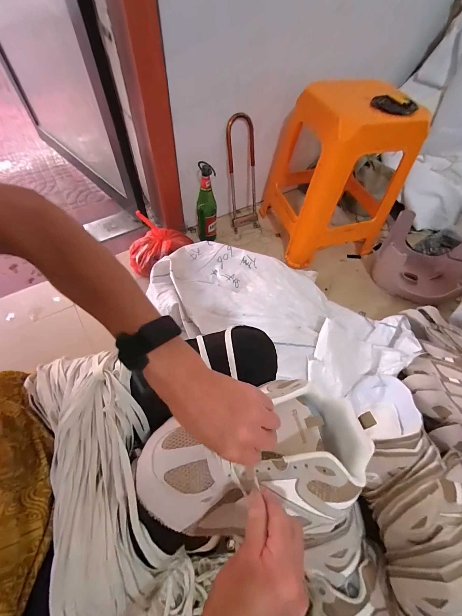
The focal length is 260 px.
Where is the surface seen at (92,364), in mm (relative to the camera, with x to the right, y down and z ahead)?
(-191, 78, 362)

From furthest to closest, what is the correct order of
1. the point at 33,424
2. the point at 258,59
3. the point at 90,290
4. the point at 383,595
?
the point at 258,59
the point at 383,595
the point at 33,424
the point at 90,290

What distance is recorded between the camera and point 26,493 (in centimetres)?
28.0

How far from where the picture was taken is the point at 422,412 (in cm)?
65.4

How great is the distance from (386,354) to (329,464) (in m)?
0.595

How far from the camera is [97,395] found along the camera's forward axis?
1.088ft

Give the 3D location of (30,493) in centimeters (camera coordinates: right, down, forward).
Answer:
(-21.5, 19.9, 28.1)

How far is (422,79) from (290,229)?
929 mm

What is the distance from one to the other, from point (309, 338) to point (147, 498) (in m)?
0.585

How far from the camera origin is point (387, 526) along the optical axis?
461 millimetres

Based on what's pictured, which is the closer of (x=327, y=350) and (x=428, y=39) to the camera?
(x=327, y=350)

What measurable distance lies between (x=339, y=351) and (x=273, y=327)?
0.211m

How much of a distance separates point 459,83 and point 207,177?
0.992 m

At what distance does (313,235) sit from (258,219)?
11.96 inches

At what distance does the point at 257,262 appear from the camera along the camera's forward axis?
81.4 centimetres

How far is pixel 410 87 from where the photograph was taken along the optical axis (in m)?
1.110

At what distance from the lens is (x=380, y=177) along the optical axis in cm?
103.3

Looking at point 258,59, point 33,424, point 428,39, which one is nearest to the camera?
point 33,424

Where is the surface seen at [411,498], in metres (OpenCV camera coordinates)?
(0.300, 0.316, 0.436)

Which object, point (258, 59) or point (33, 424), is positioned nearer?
point (33, 424)

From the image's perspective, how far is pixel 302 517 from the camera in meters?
0.288

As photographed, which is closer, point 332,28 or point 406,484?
point 406,484

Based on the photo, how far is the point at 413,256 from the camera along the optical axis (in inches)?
39.19
